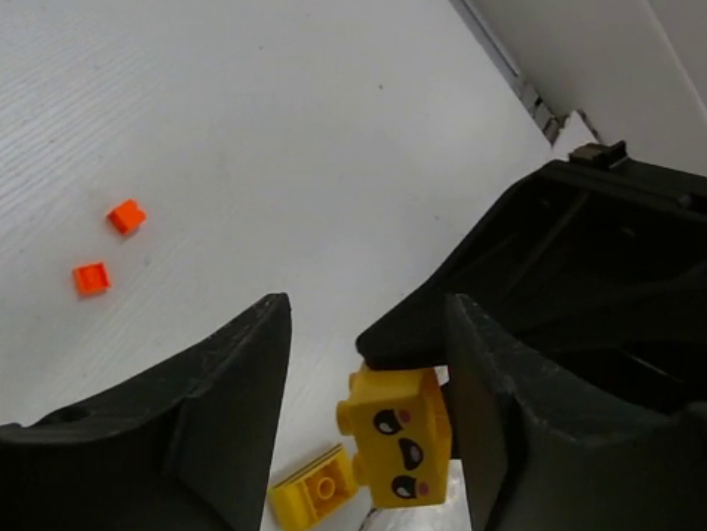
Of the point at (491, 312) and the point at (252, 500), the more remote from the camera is the point at (491, 312).
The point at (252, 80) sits 44.7 cm from the camera.
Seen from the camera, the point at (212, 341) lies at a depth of 11.1 cm.
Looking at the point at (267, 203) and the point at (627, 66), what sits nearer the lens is the point at (267, 203).
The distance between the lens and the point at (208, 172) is 41.0 cm.
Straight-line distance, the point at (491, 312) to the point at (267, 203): 30.0 cm.
